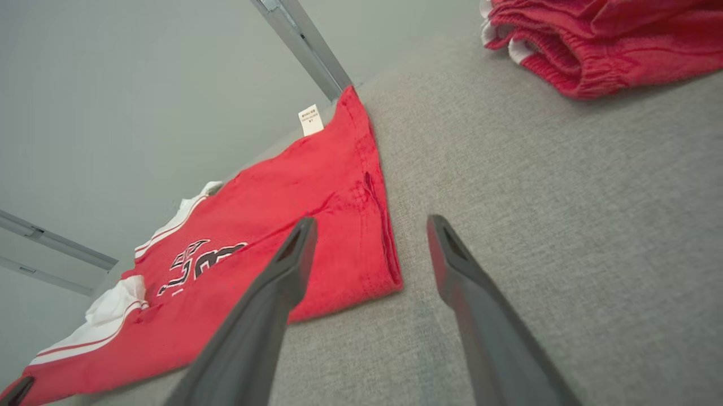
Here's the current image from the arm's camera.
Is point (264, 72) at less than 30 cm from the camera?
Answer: No.
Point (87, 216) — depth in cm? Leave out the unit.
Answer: 78.2
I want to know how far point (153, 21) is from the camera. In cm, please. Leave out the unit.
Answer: 50.5
